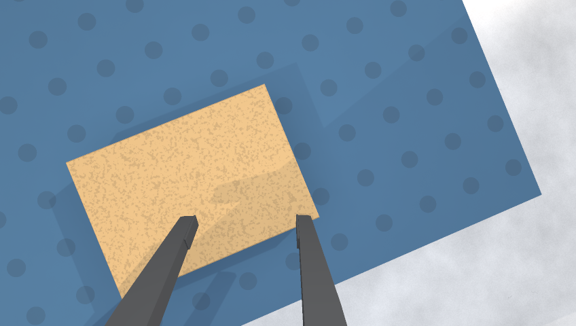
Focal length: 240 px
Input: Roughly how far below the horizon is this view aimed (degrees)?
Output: ~88°
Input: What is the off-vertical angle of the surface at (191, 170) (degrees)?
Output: ~90°
